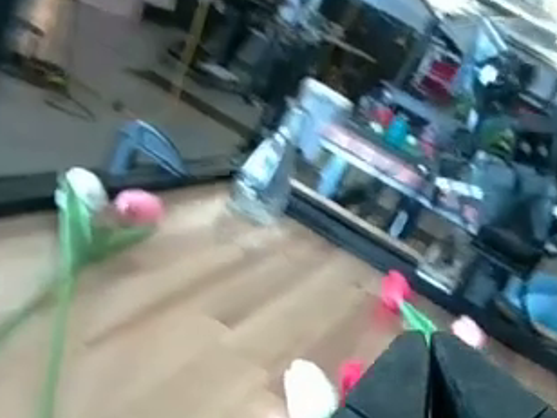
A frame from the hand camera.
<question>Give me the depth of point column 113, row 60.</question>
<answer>~199.8 in</answer>
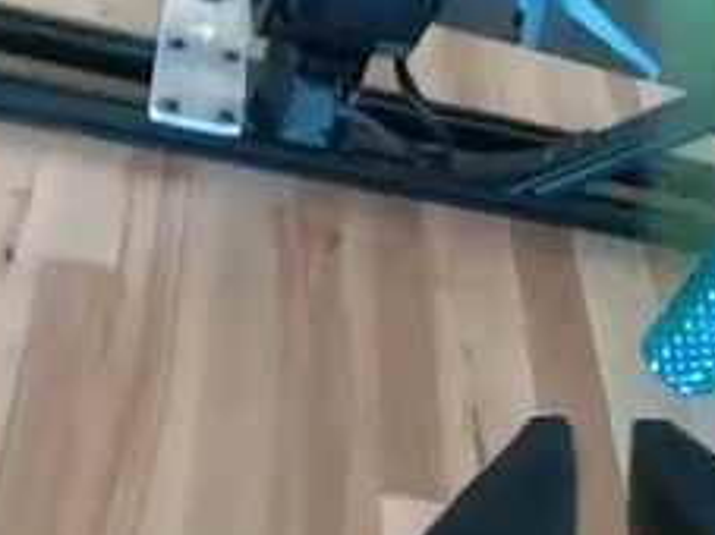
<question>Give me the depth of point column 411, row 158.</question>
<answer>~24.2 in</answer>
